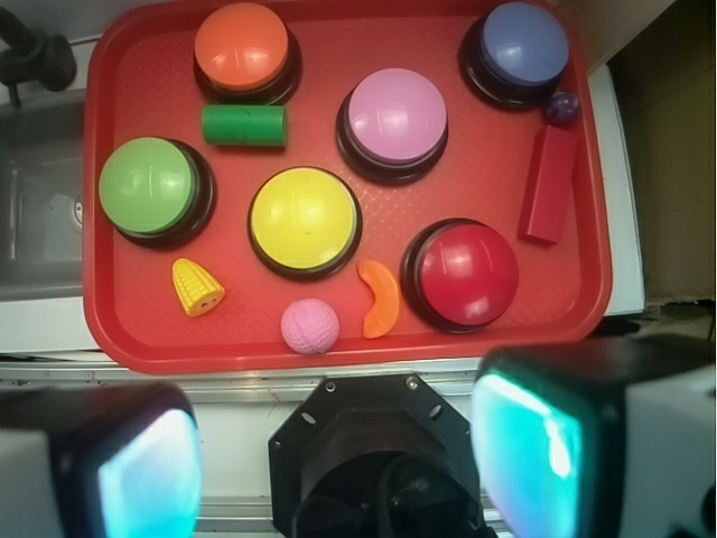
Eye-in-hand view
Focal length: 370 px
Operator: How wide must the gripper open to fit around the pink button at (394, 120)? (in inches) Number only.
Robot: 3
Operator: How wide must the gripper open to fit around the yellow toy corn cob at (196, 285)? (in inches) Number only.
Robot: 1
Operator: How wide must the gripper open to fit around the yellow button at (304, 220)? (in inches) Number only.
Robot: 3
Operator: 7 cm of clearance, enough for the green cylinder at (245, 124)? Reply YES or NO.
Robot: YES
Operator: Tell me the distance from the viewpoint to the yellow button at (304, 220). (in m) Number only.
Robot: 0.26
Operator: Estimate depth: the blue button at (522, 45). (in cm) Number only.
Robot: 27
